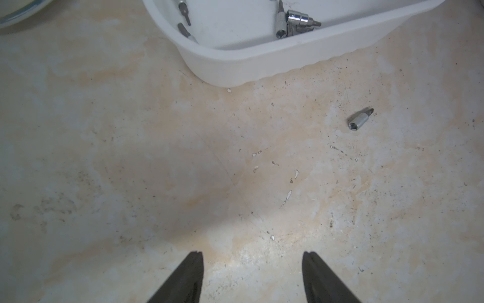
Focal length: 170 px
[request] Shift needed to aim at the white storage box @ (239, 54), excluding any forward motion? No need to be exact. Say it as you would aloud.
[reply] left four millimetres, up ninety-four millimetres
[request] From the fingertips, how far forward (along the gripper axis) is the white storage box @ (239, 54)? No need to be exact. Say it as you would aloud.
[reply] fifty-three millimetres
